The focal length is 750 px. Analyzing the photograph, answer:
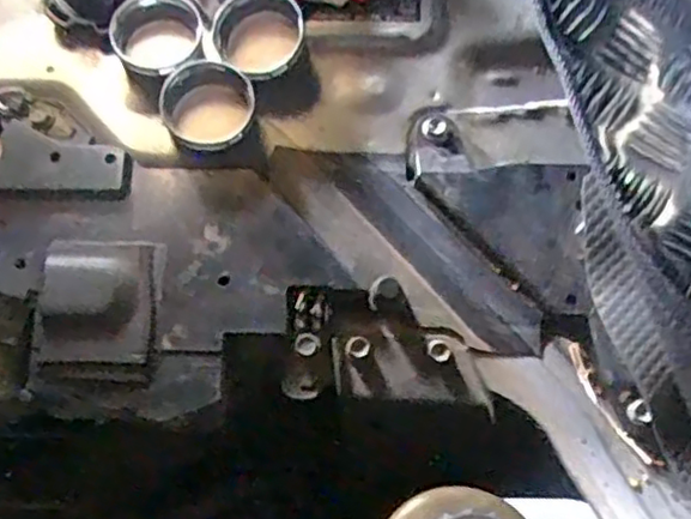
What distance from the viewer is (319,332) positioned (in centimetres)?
38.1

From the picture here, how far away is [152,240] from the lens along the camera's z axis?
0.390m

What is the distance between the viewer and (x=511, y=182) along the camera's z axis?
407mm

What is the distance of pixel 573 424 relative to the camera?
377 millimetres

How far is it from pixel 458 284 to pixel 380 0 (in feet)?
0.591

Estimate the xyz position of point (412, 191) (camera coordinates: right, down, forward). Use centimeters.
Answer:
(3.5, -3.6, 41.4)

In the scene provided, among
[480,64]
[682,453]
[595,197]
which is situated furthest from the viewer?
[480,64]

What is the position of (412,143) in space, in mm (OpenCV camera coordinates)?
(36, -64, 428)

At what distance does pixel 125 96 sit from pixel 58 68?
0.050 m

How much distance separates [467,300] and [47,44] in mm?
288

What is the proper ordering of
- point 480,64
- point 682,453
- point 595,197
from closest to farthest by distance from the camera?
point 682,453
point 595,197
point 480,64

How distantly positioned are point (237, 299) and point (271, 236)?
1.47 inches

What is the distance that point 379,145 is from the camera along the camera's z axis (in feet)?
1.409

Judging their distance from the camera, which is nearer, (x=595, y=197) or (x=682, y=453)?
(x=682, y=453)

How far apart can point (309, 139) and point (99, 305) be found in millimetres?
147

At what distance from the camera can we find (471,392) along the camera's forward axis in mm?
381

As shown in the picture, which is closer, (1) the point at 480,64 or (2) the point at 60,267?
(2) the point at 60,267

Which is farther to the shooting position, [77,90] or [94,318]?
[77,90]

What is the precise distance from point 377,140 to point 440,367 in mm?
133

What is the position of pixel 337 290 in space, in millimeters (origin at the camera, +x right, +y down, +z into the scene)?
(-5, 17, 390)

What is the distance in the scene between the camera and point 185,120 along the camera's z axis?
42.5cm

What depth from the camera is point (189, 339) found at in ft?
1.223

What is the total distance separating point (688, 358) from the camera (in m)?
0.351
